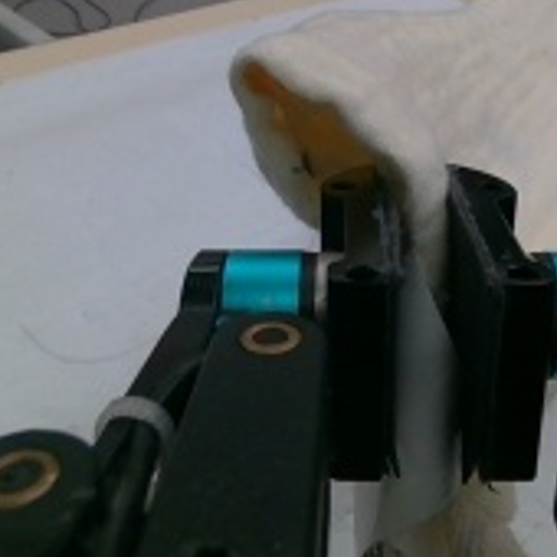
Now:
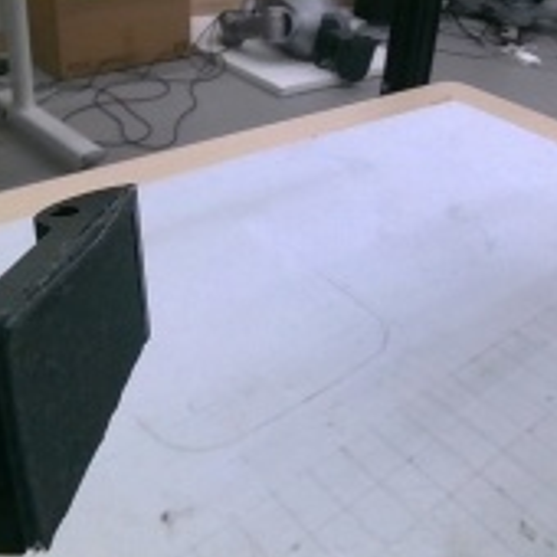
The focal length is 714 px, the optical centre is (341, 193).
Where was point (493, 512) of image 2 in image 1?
hidden
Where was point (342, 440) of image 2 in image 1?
hidden
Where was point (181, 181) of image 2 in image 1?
[99, 65]
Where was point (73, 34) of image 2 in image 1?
out of view
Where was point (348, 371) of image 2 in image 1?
hidden
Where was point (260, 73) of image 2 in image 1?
out of view
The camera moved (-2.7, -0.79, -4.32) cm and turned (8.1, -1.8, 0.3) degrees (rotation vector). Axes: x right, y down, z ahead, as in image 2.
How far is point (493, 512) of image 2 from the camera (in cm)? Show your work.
Same point in image 1: hidden, so can't triangulate
Depth by eye ≈ 30.0 cm
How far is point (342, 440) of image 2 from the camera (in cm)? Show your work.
Same point in image 1: hidden, so can't triangulate
Depth by eye ≈ 32.6 cm
